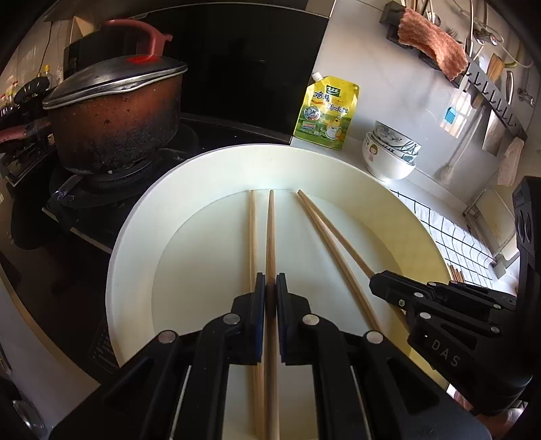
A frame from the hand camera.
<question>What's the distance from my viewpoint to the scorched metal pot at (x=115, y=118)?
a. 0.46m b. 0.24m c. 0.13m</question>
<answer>c</answer>
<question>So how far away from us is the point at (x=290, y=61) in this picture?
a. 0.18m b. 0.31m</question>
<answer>b</answer>
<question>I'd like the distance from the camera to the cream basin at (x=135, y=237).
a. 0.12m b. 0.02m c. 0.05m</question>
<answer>a</answer>
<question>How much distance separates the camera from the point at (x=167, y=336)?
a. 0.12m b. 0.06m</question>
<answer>b</answer>
